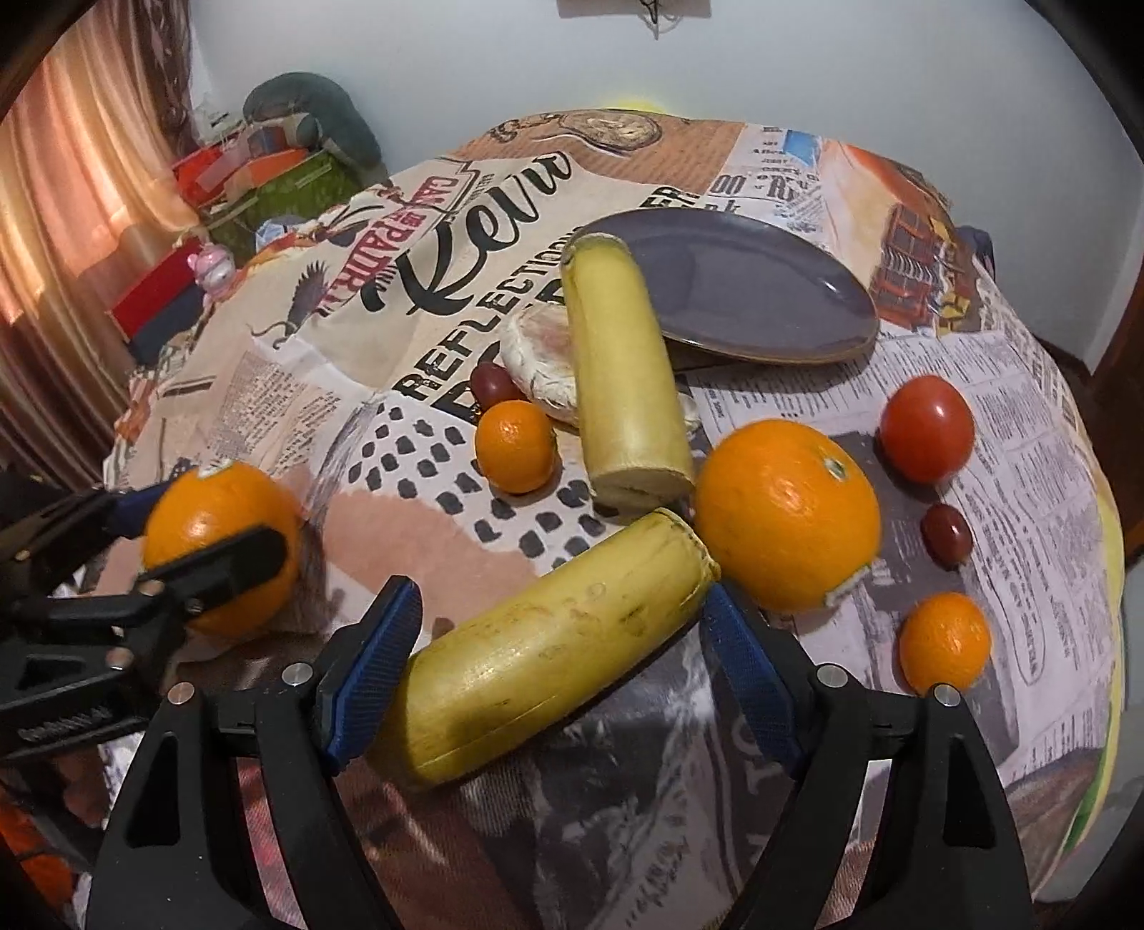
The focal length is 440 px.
the small orange at column 514, row 431 - width ... 29 mm.
the red tomato distance from lens ... 132 mm.
